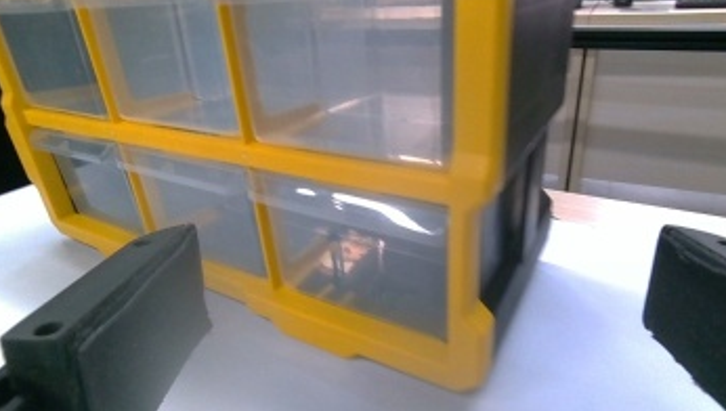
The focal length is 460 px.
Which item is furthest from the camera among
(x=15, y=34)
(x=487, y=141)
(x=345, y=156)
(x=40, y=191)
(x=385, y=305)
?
(x=40, y=191)

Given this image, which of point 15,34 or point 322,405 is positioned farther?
point 15,34

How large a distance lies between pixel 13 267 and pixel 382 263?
331 mm

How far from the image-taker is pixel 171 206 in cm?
32.5

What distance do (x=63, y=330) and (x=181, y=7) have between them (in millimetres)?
214

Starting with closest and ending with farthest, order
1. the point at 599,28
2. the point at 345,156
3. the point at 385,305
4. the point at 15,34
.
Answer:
the point at 345,156, the point at 385,305, the point at 15,34, the point at 599,28

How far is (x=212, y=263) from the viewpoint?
321 mm

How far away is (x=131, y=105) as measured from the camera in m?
0.29

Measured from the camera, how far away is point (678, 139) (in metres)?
1.22

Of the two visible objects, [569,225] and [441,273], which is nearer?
[441,273]

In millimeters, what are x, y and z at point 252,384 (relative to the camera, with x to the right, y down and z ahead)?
(-59, 97, 248)

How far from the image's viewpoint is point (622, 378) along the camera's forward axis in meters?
0.23

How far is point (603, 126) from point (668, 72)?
0.21 metres

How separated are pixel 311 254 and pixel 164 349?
0.19m

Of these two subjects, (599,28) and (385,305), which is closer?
(385,305)

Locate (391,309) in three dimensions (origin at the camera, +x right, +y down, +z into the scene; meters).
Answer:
(0.016, 0.057, 0.249)

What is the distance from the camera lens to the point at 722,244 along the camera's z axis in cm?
7.6

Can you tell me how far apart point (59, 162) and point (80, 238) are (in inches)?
2.58

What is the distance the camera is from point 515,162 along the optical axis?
7.48 inches

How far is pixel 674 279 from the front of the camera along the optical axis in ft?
0.26

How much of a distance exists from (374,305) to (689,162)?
1.33m

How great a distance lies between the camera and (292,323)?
10.77 inches

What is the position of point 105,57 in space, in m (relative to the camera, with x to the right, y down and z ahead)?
(-0.158, -0.091, 0.286)
